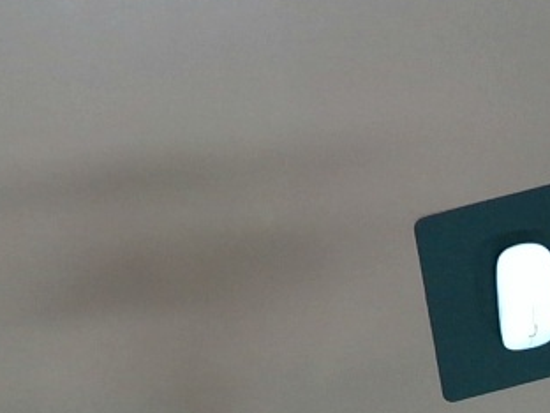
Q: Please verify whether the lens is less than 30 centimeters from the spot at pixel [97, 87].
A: no
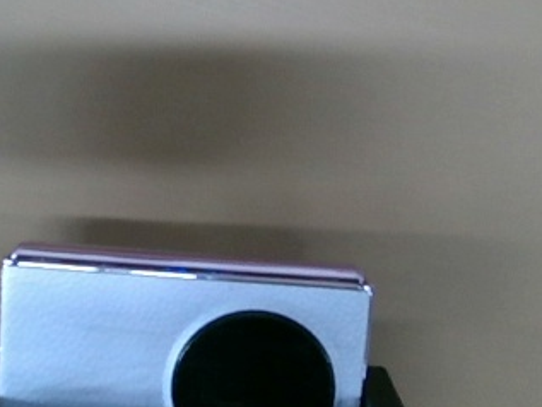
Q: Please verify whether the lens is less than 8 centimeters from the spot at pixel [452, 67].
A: no
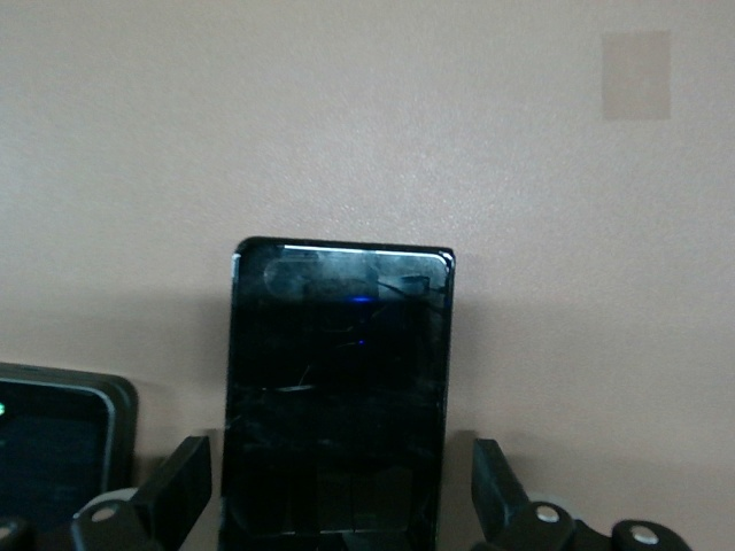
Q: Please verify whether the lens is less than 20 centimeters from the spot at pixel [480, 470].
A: yes
